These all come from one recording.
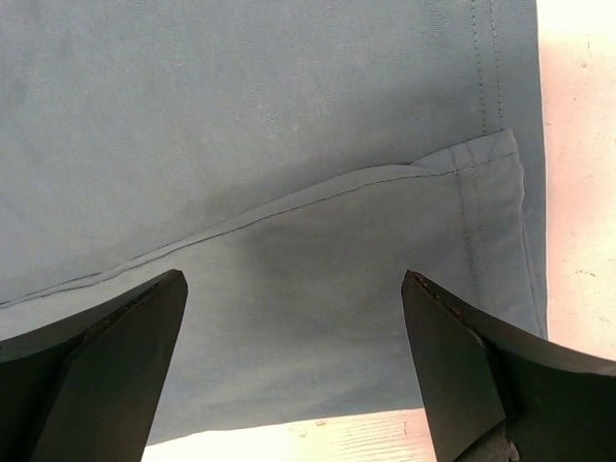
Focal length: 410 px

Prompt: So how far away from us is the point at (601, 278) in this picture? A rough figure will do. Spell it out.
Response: Eighteen centimetres

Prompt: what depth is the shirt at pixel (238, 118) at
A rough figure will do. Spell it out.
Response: Seventeen centimetres

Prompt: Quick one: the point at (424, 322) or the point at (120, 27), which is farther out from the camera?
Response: The point at (120, 27)

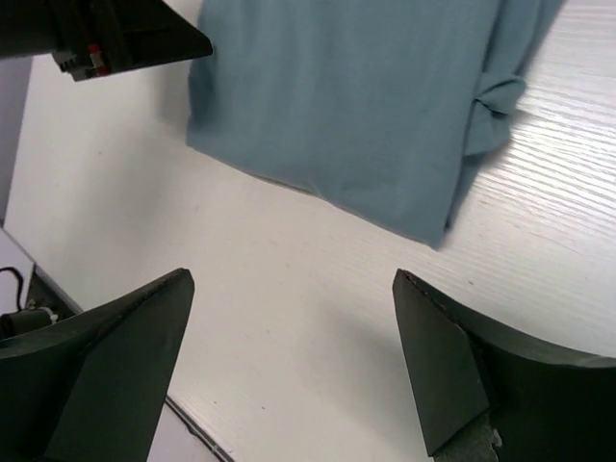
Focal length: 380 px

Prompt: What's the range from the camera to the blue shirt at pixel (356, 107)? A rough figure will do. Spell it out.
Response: Twenty-eight centimetres

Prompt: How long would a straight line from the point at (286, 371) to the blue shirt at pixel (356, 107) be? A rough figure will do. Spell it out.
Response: Twenty-two centimetres

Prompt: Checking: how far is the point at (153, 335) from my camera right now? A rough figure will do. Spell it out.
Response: Eleven centimetres

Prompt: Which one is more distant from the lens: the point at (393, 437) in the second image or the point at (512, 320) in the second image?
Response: The point at (393, 437) in the second image

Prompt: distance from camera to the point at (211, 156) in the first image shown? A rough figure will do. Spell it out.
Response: Eighteen centimetres

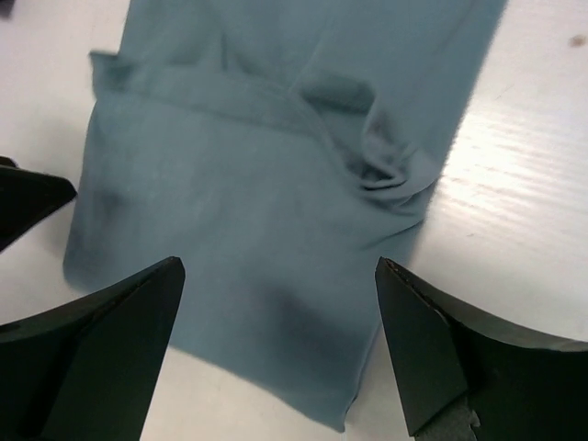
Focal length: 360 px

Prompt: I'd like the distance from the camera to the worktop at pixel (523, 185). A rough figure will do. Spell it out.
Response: Twenty centimetres

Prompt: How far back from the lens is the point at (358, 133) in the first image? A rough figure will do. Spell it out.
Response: Seventeen centimetres

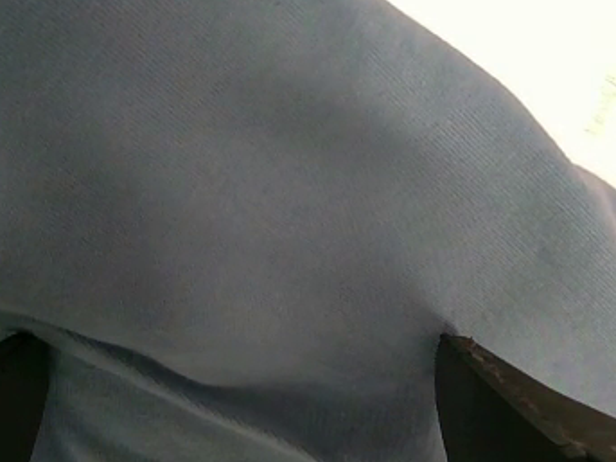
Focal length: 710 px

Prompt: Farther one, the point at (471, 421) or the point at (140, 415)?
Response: The point at (140, 415)

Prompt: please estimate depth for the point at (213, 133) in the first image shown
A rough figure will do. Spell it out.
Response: Eighteen centimetres

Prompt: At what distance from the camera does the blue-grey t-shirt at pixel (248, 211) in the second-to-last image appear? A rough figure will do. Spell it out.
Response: Twenty-five centimetres

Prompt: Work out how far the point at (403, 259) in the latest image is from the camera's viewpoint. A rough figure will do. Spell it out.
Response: Fourteen centimetres

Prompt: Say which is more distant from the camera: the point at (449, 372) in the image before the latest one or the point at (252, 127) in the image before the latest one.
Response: The point at (252, 127) in the image before the latest one

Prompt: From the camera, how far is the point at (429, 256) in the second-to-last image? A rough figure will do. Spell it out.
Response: Twenty-one centimetres

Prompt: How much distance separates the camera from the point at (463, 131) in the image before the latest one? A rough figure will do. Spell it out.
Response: Twenty-one centimetres

